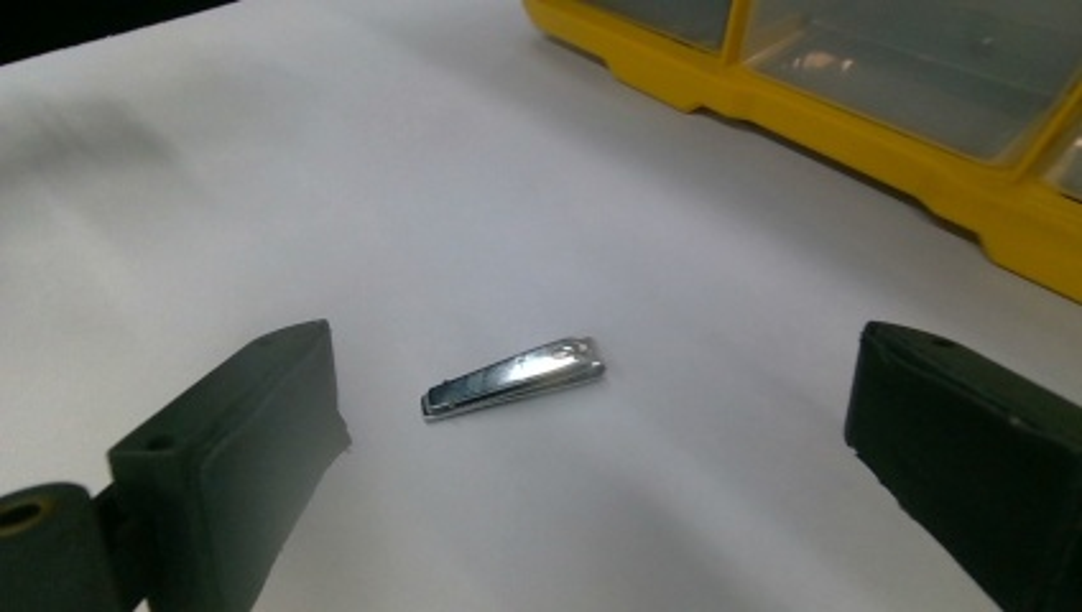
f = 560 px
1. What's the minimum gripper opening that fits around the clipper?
That'd be about 1.3 cm.
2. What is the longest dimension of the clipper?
Maybe 5.7 cm.
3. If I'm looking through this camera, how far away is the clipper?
Depth: 17.2 cm.
